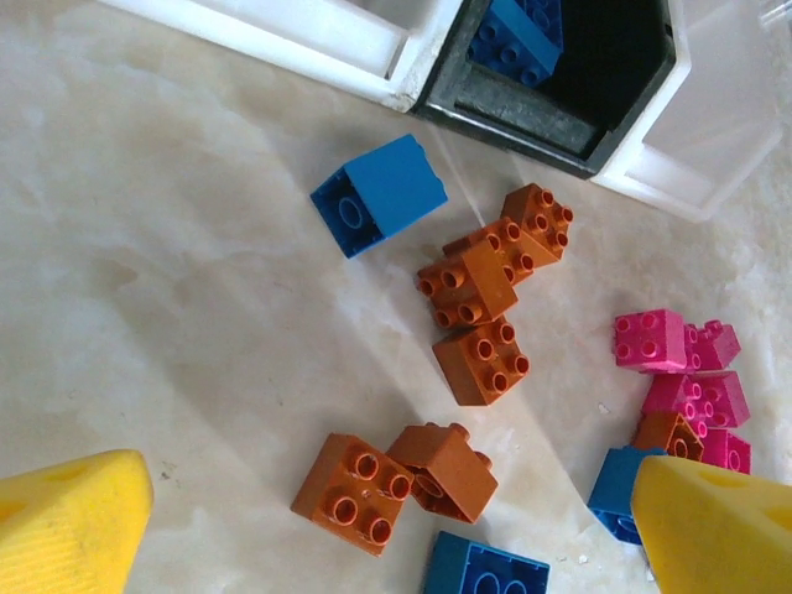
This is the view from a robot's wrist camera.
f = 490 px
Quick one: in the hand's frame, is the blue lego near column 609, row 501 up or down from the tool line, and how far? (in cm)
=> 13.4 centimetres down.
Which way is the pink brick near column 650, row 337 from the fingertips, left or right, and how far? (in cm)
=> 14.9 centimetres to the right.
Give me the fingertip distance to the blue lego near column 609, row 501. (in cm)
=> 20.9 centimetres.
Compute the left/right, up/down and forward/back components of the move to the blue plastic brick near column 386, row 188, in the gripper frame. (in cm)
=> 0.2 centimetres to the left, then 2.9 centimetres up, then 11.7 centimetres forward.
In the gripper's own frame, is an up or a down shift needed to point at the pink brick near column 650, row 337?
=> Down.
